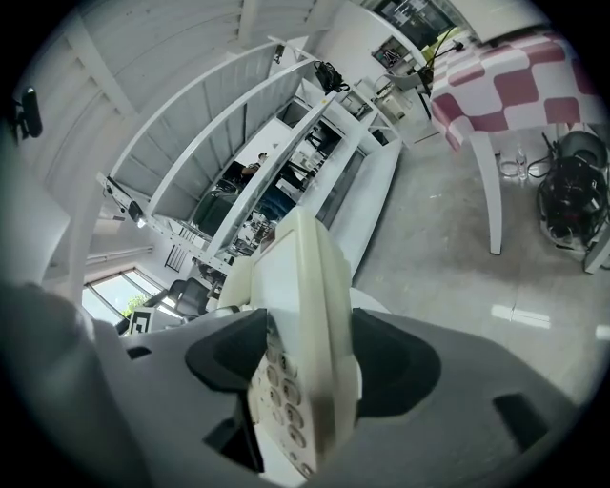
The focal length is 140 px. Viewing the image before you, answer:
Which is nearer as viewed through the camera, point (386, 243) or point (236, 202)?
point (236, 202)

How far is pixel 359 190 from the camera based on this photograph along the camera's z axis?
4.847 feet

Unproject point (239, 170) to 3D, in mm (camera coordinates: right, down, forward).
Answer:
(-819, -871, 1581)

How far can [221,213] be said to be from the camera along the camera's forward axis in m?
0.850

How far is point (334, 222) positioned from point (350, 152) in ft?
2.533

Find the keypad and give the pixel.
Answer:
(278,386)

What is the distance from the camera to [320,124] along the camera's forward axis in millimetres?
2275

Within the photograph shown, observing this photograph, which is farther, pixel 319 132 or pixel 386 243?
pixel 319 132

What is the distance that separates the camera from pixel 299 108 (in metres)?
4.295

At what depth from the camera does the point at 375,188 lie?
1240 mm

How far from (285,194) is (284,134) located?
278.9 cm

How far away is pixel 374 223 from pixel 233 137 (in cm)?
138.6

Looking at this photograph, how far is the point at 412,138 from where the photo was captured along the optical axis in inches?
52.54

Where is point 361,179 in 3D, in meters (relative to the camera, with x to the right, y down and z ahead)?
(0.655, -0.719, 1.561)

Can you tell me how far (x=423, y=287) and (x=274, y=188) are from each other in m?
1.948

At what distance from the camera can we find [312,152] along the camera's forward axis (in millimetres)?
3735

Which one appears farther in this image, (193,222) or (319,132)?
(319,132)

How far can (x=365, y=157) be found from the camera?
1787 mm
